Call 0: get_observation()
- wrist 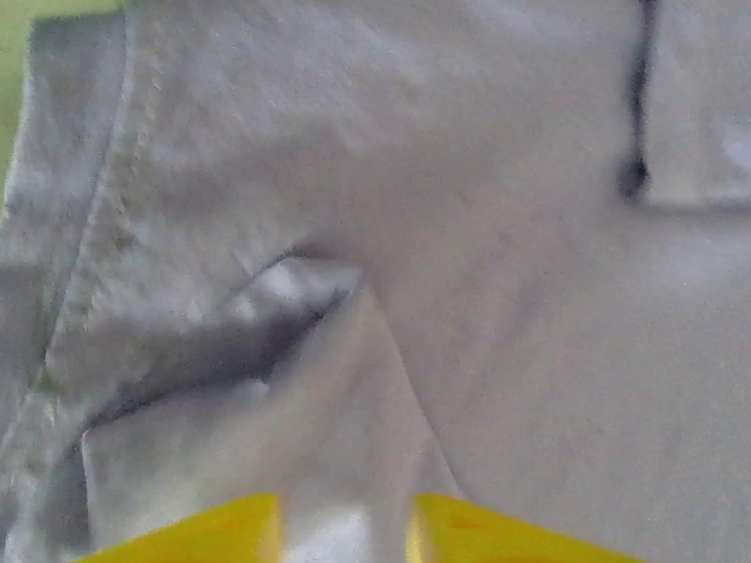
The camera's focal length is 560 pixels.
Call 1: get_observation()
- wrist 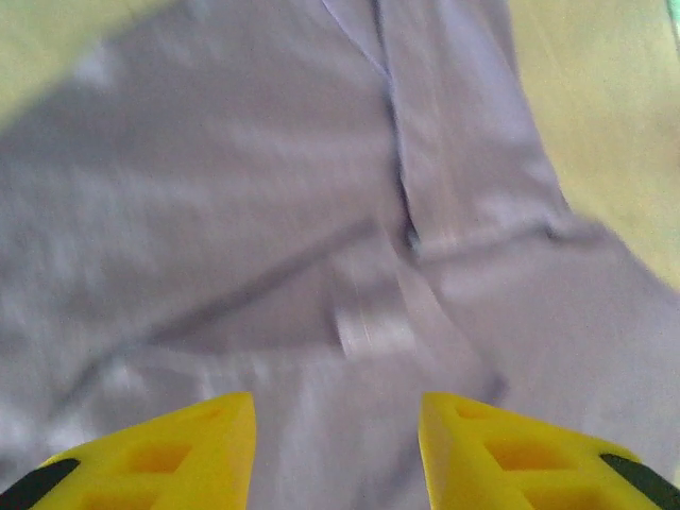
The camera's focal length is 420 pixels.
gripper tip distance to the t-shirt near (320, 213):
8.7 cm
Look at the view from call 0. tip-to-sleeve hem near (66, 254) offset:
Left 6.0 cm, up 3.1 cm, forward 4.5 cm
